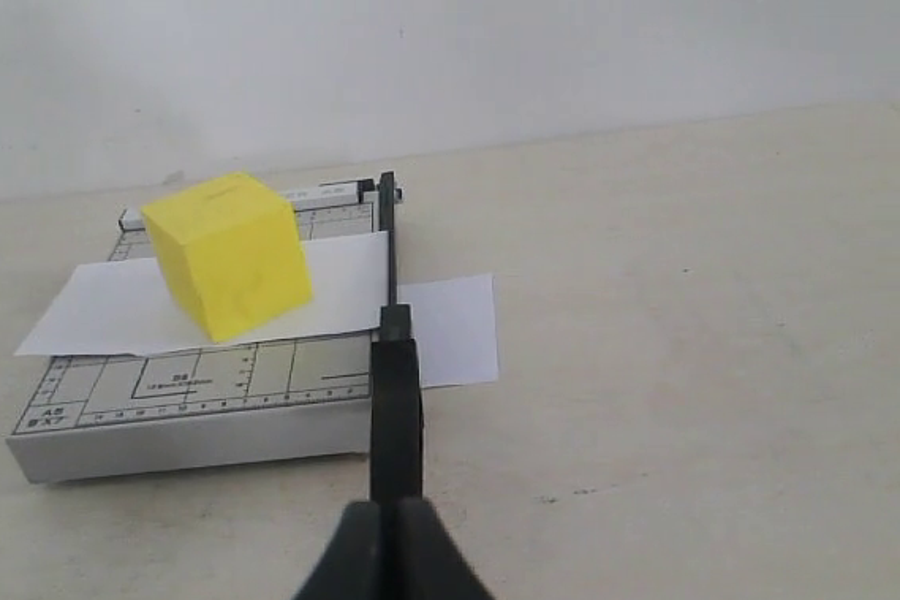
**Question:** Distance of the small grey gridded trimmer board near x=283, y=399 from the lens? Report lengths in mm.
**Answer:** Close to 368 millimeters.

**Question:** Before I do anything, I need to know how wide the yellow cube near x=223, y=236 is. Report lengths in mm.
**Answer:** 79 millimeters wide.

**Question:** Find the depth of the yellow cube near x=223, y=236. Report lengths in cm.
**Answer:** Around 38.4 centimeters.

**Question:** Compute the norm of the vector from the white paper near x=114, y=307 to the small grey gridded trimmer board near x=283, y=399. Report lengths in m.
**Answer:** About 0.145 meters.

